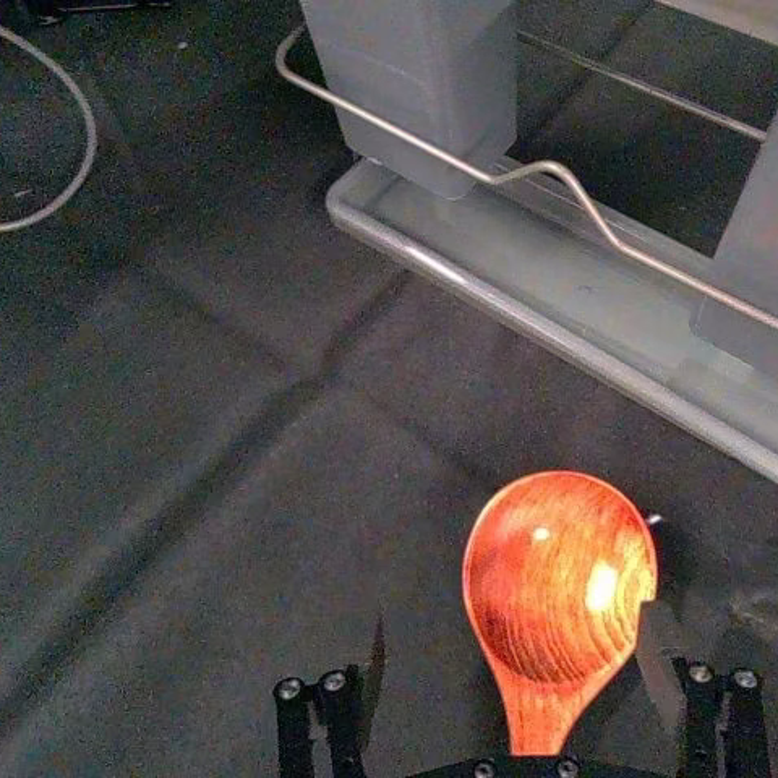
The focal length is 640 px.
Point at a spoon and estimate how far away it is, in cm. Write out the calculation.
Location: (559, 555)
Endpoints: (528, 478), (596, 694)
Apparent span = sqrt((596 - 528)^2 + (694 - 478)^2) = 226 px
Real span: about 6.8 cm
Depth = focal length * real span / apparent span = 640 * 6.8 / 226 = 19.3 cm
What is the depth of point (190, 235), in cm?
29.3
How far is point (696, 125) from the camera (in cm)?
30.0
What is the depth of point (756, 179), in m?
0.150
